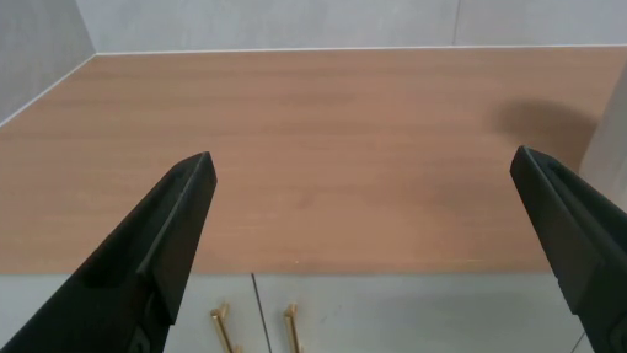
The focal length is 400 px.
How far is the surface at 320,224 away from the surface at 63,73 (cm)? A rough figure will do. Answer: ~68 cm.
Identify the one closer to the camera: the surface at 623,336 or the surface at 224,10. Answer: The surface at 623,336.
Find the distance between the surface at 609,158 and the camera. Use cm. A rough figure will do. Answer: ~42 cm.
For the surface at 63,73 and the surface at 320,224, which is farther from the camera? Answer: The surface at 63,73.
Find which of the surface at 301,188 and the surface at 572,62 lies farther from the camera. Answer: The surface at 572,62.
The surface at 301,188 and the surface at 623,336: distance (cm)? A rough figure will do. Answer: ~43 cm.
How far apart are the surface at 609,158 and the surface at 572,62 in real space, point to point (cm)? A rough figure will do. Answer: ~49 cm.
